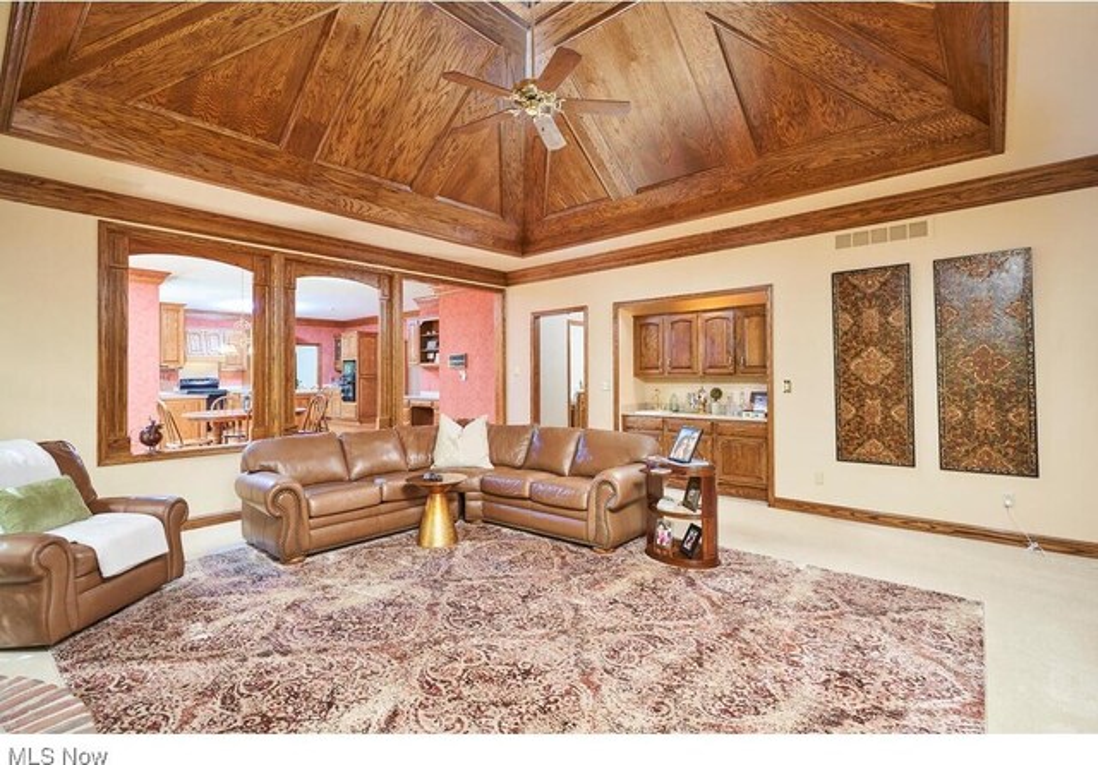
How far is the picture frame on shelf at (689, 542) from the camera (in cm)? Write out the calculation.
Edge pixels: (696, 524), (686, 557)
Physical size ≈ 24.2 cm
Apparent size = sqrt((696 - 686)^2 + (557 - 524)^2) = 34 px
Focal length ≈ 550 px
Distance = focal length * physical size / apparent size = 550 * 24.2 / 34 = 391.5 cm
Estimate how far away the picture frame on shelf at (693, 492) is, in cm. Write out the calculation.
Edge pixels: (694, 476), (690, 510)
Physical size ≈ 24.4 cm
Apparent size = sqrt((694 - 690)^2 + (510 - 476)^2) = 34 px
Distance = focal length * physical size / apparent size = 550 * 24.4 / 34 = 394.7 cm
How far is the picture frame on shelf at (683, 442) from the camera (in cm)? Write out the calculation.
Edge pixels: (691, 426), (678, 463)
Physical size ≈ 29.6 cm
Apparent size = sqrt((691 - 678)^2 + (463 - 426)^2) = 39 px
Distance = focal length * physical size / apparent size = 550 * 29.6 / 39 = 417.4 cm
